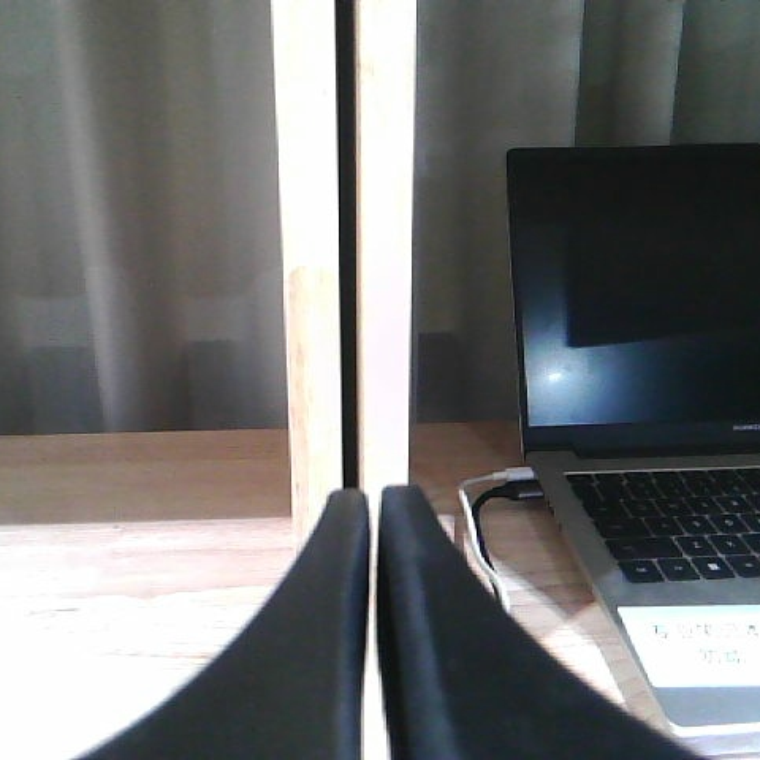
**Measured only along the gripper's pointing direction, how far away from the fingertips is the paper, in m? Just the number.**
0.171

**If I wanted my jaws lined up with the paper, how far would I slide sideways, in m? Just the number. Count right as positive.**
0.152

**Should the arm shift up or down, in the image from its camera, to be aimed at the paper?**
down

